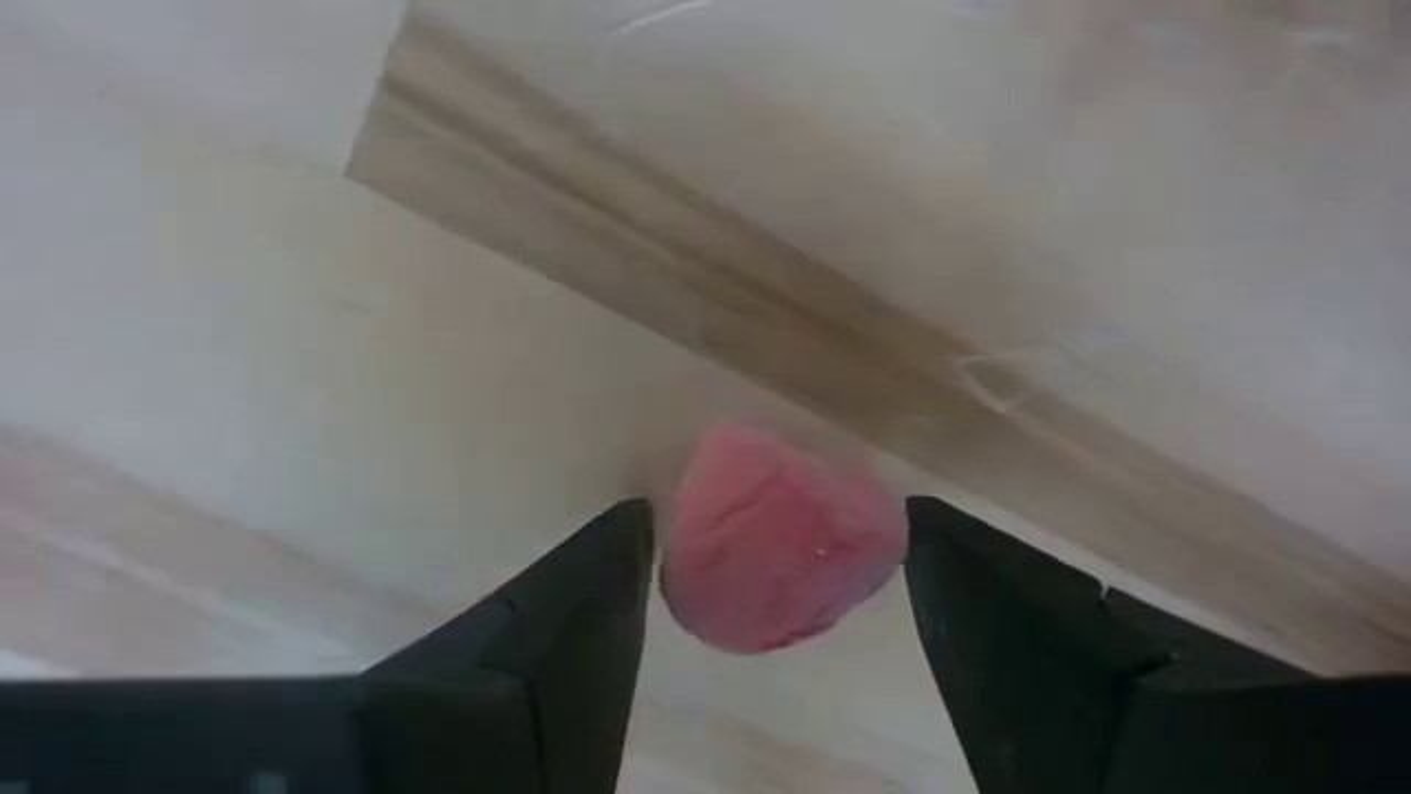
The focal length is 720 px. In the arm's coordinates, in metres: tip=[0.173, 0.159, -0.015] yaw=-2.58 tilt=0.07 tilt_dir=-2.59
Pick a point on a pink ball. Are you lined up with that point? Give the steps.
Pink ball: at (785, 543)
Going straight down, the gripper lands at: (776, 522)
Offset right in the image ≈ -0.001 m
Offset up in the image ≈ 0.006 m, after correcting for the viewing angle (in raw pixels, the point is below the landing spot)
Image right, in the arm's axes = (cos(yaw), sin(yaw)) = (cos(-2.58), sin(-2.58)) = (-0.846, -0.533)
Image up, in the arm's axes = (-sin(yaw), cos(yaw)) = (0.533, -0.846)
Move = offset right × image right + offset up × image up = -0.001 × (-0.846, -0.533) + 0.006 × (0.533, -0.846) = (0.004, -0.005) m
New position = tip + move = (0.173, 0.159) + (0.004, -0.005) = (0.177, 0.154) m
Distance to move = √(0.004² + (-0.005)²) = 0.006 m
Lined up (within 0.02 m)? 0.006 < 0.02, so yes
